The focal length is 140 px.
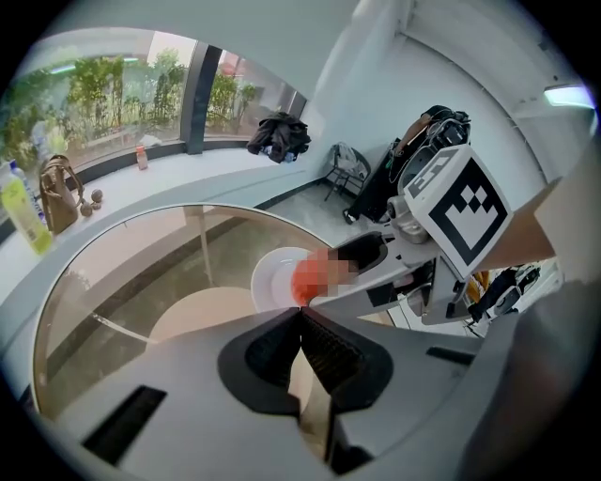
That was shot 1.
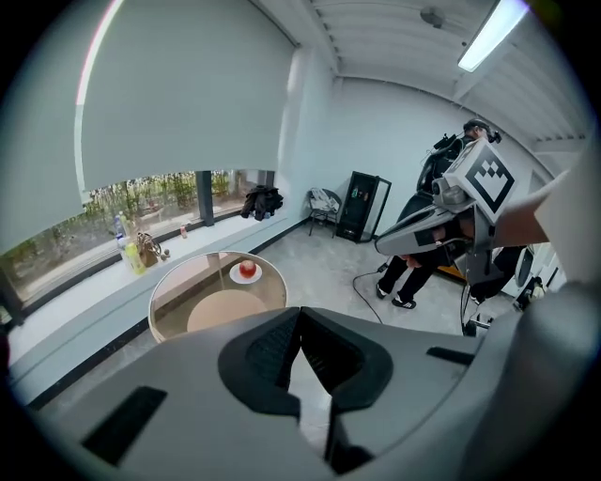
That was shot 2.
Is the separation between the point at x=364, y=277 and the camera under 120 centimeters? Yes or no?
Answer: no
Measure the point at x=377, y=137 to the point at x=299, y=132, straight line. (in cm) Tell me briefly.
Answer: Around 147.7 centimeters.
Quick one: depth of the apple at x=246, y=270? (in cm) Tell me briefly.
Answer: Looks like 63.8 centimeters.
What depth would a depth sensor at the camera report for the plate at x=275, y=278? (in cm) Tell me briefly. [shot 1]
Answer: Estimated at 21.0 centimeters.
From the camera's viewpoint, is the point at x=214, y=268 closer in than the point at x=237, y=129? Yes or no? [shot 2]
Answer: yes
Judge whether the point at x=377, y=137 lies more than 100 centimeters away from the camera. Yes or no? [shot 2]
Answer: yes
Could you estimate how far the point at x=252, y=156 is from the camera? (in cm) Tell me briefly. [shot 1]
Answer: Maybe 82.4 centimeters.
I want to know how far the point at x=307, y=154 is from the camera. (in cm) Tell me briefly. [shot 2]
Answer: Maybe 197.1 centimeters.
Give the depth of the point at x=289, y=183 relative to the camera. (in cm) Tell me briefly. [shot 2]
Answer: Roughly 183.8 centimeters from the viewpoint.
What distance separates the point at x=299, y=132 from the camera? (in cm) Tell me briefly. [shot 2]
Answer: Estimated at 156.2 centimeters.
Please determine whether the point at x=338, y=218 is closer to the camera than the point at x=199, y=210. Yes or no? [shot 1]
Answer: no
